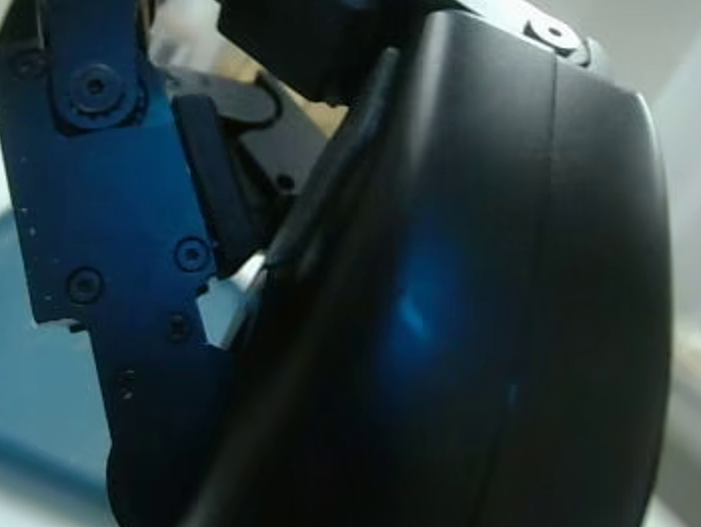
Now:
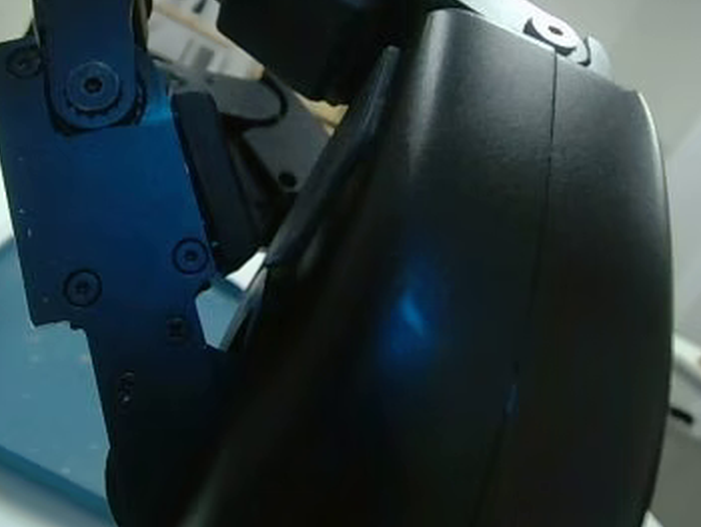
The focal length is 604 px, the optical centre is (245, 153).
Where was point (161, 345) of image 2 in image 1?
on the gripper
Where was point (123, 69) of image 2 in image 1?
on the gripper
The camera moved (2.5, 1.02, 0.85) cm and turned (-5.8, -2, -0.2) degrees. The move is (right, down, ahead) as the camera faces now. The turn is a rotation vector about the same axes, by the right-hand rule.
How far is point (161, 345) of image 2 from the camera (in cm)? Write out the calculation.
Match in image 1: it moves with the camera, so can't triangulate
Depth by eye ≈ 7.4 cm
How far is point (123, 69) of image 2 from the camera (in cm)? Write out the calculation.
Match in image 1: it moves with the camera, so can't triangulate
Depth by eye ≈ 7.6 cm
